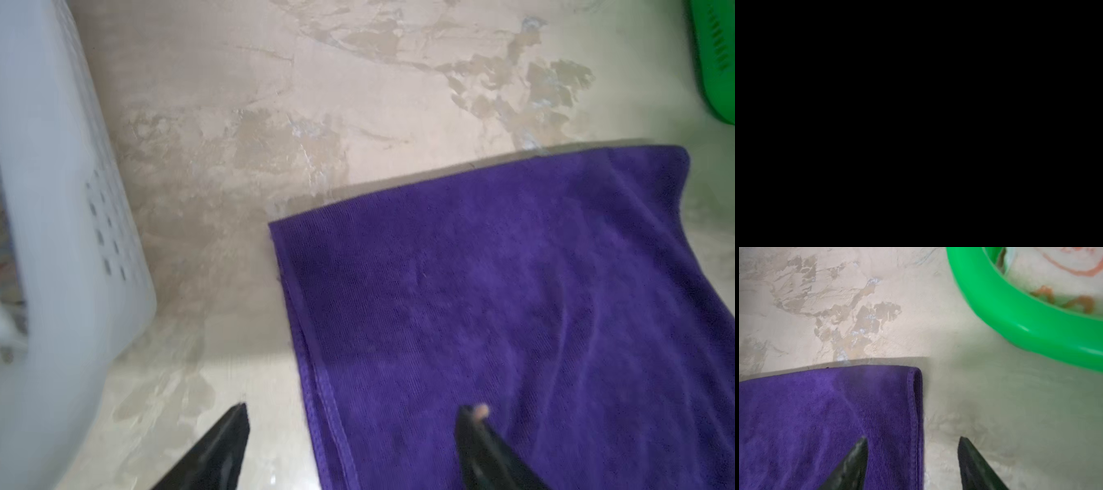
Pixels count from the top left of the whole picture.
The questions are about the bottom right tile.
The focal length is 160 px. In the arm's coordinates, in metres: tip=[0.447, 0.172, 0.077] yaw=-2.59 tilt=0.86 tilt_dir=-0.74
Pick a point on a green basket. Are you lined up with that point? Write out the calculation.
Green basket: pixel (1010, 312)
Going straight down, the gripper lands at: (931, 439)
Gap right in the picture ≈ 0.051 m
Gap up in the picture ≈ 0.049 m
Picture right, in the arm's axes = (cos(yaw), sin(yaw)) = (cos(-2.59), sin(-2.59)) = (-0.852, -0.524)
Picture up, in the arm's axes = (-sin(yaw), cos(yaw)) = (0.524, -0.852)
Move = gap right × picture right + gap up × picture up = 0.051 × (-0.852, -0.524) + 0.049 × (0.524, -0.852) = (-0.018, -0.068) m
New position = tip + move = (0.447, 0.172) + (-0.018, -0.068) = (0.429, 0.104) m
Length of the move = √((-0.018)² + (-0.068)²) = 0.070 m
Lined up (within 0.02 m)? 0.070 ≥ 0.02, so no
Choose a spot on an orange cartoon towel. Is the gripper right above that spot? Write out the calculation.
Orange cartoon towel: pixel (1060, 250)
Going straight down, the gripper lands at: (931, 439)
Gap right in the picture ≈ 0.105 m
Gap up in the picture ≈ 0.115 m
Picture right, in the arm's axes = (cos(yaw), sin(yaw)) = (cos(-2.59), sin(-2.59)) = (-0.852, -0.524)
Picture up, in the arm's axes = (-sin(yaw), cos(yaw)) = (0.524, -0.852)
Move = gap right × picture right + gap up × picture up = 0.105 × (-0.852, -0.524) + 0.115 × (0.524, -0.852) = (-0.029, -0.153) m
New position = tip + move = (0.447, 0.172) + (-0.029, -0.153) = (0.418, 0.019) m
Length of the move = √((-0.029)² + (-0.153)²) = 0.156 m
Lined up (within 0.02 m)? 0.156 ≥ 0.02, so no
